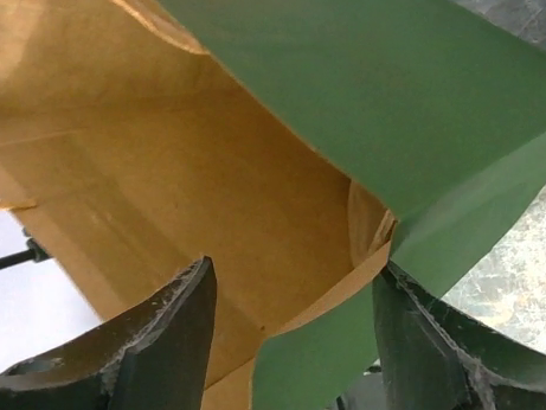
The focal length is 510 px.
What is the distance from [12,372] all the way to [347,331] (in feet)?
0.364

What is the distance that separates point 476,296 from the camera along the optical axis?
37.5 centimetres

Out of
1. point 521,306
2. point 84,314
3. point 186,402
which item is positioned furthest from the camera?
point 84,314

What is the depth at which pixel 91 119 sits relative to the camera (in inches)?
11.25

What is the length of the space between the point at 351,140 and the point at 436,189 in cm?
2.7

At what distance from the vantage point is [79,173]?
0.834ft

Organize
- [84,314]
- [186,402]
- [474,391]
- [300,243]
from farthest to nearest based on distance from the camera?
[84,314]
[300,243]
[186,402]
[474,391]

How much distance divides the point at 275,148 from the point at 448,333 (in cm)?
24.5

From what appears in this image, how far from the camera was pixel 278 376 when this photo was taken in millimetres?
144

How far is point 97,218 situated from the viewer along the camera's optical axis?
0.781 ft

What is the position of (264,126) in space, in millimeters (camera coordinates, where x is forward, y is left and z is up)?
(341, 5, 52)

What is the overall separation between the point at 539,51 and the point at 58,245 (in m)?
0.288

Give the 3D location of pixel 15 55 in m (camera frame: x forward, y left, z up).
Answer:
(0.249, 0.122, 0.071)

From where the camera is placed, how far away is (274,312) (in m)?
0.227

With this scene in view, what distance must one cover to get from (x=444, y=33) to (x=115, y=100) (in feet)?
0.610

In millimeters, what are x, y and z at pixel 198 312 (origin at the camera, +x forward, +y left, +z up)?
(128, 18, -27)

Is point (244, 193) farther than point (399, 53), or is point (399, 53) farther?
point (244, 193)

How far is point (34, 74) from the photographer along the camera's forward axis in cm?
26.1

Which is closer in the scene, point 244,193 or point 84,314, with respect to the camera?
point 244,193

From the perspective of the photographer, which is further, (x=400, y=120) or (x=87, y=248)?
(x=87, y=248)

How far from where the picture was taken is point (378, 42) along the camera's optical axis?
21.0cm

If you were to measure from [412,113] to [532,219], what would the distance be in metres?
0.216

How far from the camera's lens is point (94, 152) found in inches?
10.57
